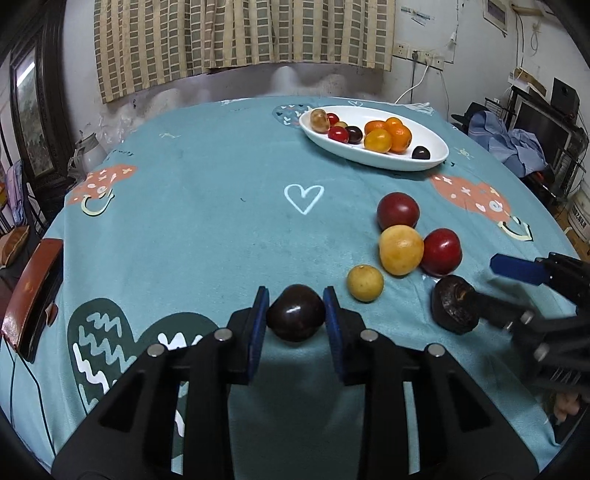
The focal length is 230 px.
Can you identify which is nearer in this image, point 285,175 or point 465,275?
point 465,275

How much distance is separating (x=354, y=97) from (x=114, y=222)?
1158mm

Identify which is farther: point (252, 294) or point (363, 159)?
point (363, 159)

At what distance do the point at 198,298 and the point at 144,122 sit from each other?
125.3 centimetres

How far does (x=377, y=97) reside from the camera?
973mm

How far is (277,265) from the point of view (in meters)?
0.177

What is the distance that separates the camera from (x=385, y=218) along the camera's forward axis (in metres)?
0.187

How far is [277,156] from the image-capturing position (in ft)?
0.984

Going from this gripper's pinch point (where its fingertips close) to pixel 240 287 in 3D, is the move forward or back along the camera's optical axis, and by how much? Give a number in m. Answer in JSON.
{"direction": "forward", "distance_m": 0.032}

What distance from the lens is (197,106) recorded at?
1.797 ft

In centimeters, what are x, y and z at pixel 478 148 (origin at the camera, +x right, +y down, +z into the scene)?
(43.3, -20.3, 37.4)

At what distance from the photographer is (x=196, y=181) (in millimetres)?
259

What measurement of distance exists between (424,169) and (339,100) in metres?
0.404

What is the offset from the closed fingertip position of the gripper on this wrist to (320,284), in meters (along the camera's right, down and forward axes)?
(0.019, 0.002, 0.035)

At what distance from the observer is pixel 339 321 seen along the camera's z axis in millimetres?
88

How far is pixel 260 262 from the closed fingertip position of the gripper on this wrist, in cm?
5.7

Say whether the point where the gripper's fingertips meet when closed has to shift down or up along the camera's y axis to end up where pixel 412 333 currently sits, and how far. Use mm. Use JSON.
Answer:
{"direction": "down", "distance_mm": 34}

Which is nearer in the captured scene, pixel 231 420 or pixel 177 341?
pixel 231 420

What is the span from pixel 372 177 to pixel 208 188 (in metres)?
0.199

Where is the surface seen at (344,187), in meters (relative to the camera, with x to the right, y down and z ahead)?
(0.055, -0.053, 0.247)

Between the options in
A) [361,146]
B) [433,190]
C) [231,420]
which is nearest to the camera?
[231,420]

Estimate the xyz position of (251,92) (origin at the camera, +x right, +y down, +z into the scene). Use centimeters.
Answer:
(-21.0, -68.6, 93.2)

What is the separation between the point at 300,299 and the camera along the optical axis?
0.358 feet

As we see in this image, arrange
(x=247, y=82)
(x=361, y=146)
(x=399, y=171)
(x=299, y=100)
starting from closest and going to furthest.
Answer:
(x=399, y=171), (x=361, y=146), (x=299, y=100), (x=247, y=82)

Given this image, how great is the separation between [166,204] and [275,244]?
142 mm

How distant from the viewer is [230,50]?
65.7 cm

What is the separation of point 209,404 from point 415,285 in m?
0.166
